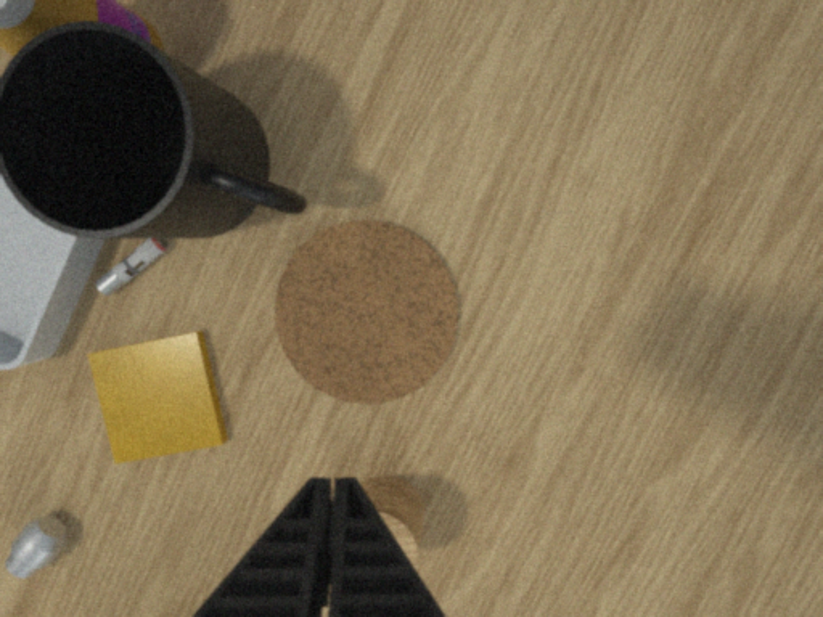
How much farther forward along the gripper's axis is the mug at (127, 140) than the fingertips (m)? 0.268
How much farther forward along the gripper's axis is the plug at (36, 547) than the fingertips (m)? 0.161
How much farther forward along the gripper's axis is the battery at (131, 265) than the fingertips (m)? 0.234
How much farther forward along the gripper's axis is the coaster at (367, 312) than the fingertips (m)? 0.214
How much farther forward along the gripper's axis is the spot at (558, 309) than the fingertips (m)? 0.208
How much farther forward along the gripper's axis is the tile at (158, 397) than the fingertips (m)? 0.202
